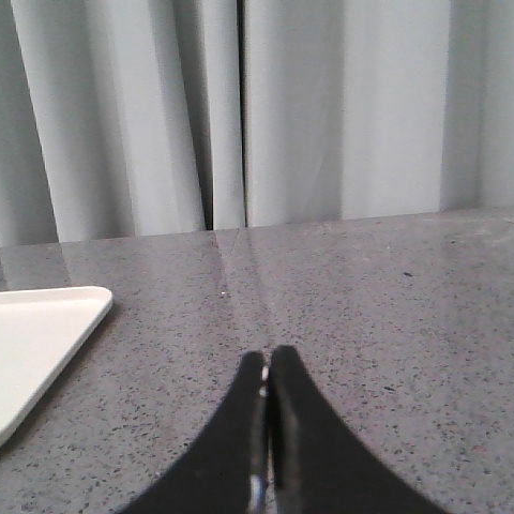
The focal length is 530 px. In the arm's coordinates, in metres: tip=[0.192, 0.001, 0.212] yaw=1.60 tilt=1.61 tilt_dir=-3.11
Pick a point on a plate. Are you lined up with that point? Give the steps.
Plate: at (88, 311)
Going straight down, the gripper lands: below the picture
Gap right in the picture ~ -0.171 m
Gap up in the picture ~ 0.298 m
Picture right, in the arm's axes = (cos(yaw), sin(yaw)) = (cos(1.60), sin(1.60)) = (-0.029, 1.000)
Picture up, in the arm's axes = (-sin(yaw), cos(yaw)) = (-1.000, -0.029)
Move = gap right * picture right + gap up * picture up = -0.171 * (-0.029, 1.000) + 0.298 * (-1.000, -0.029) = (-0.293, -0.180) m
Goal = tip + move = (0.192, 0.001) + (-0.293, -0.180) = (-0.101, -0.179) m
Length of the move = sqrt((-0.293)**2 + (-0.180)**2) = 0.344 m
Lined up (within 0.02 m)? 0.344 >= 0.02, so no
